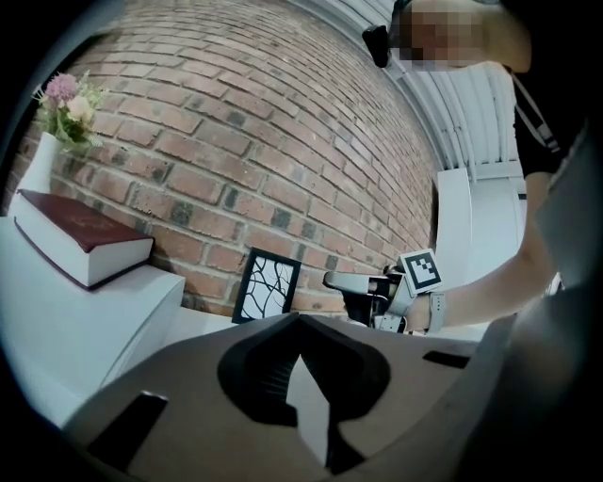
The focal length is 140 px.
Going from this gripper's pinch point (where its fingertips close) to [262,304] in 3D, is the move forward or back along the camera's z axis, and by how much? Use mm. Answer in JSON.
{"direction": "forward", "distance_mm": 159}

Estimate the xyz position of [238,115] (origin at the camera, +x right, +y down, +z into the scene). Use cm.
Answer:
(-14.6, -28.8, 24.7)

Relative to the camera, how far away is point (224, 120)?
0.770ft

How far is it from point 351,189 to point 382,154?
30.6cm

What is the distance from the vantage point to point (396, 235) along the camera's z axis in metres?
0.588

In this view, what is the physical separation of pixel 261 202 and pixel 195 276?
202 mm

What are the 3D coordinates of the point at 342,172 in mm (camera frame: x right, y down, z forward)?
(122, -208, 403)

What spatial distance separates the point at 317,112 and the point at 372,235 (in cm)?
45.5

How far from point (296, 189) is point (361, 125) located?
1.405 feet

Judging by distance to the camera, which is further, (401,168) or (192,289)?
(401,168)

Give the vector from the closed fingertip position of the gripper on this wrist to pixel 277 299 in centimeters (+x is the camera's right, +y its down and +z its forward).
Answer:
(-6.1, 7.2, 17.4)

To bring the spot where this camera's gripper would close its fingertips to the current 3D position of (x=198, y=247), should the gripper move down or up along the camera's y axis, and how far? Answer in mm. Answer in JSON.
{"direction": "up", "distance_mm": 41}

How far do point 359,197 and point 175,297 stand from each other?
1.753ft

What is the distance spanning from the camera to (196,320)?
195mm

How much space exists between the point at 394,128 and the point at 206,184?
3.112 feet

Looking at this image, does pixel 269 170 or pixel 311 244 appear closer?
pixel 269 170

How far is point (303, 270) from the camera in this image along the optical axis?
1.163 ft

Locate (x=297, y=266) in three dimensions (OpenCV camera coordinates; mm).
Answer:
(-12, 59, 310)

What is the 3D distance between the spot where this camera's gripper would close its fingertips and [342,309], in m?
0.391

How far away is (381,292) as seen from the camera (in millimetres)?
206

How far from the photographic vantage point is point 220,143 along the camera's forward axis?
238mm

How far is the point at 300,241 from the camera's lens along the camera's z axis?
34.5cm

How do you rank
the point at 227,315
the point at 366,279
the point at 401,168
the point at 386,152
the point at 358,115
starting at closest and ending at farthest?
the point at 366,279 → the point at 227,315 → the point at 358,115 → the point at 386,152 → the point at 401,168

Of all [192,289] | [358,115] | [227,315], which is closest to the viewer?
[192,289]

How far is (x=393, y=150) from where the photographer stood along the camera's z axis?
572 millimetres

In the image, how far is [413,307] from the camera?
177mm
